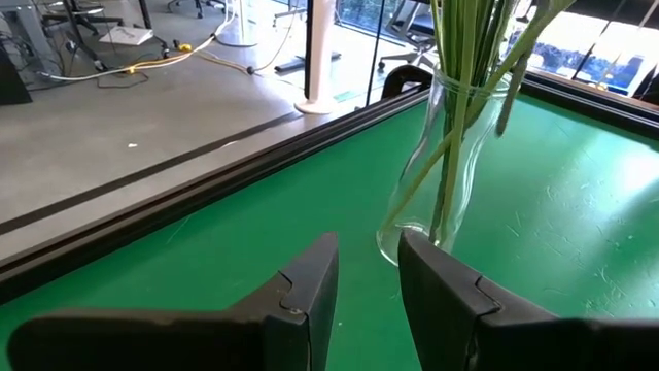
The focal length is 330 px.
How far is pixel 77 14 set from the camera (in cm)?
260.8

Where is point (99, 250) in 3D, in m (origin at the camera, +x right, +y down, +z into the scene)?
(-0.168, 0.045, 0.238)

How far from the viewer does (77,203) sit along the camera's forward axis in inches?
54.38

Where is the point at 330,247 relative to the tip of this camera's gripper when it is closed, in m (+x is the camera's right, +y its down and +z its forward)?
(-0.011, -0.003, -0.019)

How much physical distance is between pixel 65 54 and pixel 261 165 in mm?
3112

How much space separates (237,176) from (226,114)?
189.6 cm

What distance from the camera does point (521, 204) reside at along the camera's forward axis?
33.4 centimetres

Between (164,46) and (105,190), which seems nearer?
(105,190)

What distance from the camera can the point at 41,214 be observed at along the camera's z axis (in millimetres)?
1318

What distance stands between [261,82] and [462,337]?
261.3 cm

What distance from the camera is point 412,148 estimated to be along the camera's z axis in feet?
1.31

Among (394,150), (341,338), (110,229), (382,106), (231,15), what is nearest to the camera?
(341,338)

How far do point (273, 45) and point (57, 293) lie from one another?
3250mm

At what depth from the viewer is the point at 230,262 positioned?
9.80 inches

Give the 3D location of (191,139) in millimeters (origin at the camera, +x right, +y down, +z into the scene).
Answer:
(-777, -270, 1822)

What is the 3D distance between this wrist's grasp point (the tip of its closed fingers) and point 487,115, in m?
0.12

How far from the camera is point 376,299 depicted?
0.775ft

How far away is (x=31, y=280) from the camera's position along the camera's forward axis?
0.21 metres

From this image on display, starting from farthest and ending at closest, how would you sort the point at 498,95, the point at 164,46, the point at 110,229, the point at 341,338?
the point at 164,46
the point at 110,229
the point at 341,338
the point at 498,95

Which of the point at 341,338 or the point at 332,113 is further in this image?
the point at 332,113

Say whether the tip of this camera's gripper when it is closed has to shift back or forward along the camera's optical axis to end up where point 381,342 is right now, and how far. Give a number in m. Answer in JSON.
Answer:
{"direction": "forward", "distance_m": 0.103}

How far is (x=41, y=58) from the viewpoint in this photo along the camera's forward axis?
2.26 m

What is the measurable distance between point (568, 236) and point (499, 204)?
0.06m

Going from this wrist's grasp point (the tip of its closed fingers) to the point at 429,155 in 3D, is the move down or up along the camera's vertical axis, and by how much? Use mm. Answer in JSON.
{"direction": "up", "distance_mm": 40}

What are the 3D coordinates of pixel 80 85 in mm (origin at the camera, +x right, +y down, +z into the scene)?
(-1680, -693, 2200)

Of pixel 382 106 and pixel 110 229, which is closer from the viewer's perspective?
pixel 110 229

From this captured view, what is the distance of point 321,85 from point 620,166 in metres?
1.78
